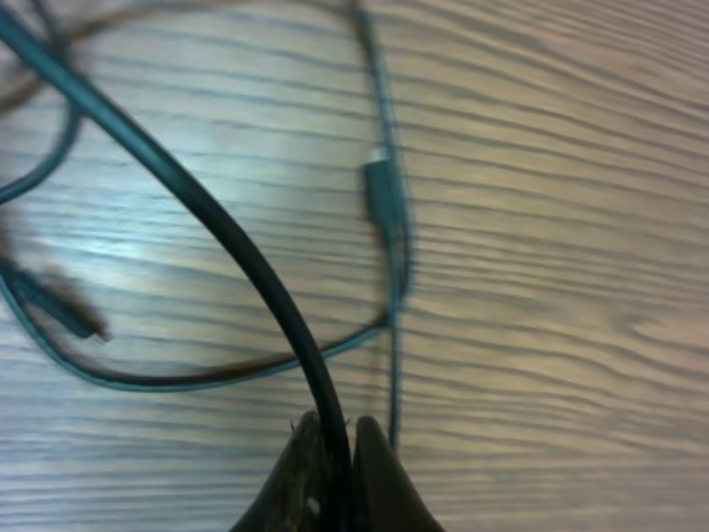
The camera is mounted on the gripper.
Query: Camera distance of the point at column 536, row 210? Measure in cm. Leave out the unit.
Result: 22.3
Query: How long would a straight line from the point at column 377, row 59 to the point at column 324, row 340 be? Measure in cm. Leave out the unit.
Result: 11.8
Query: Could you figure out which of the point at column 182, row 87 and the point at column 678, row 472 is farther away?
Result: point at column 678, row 472
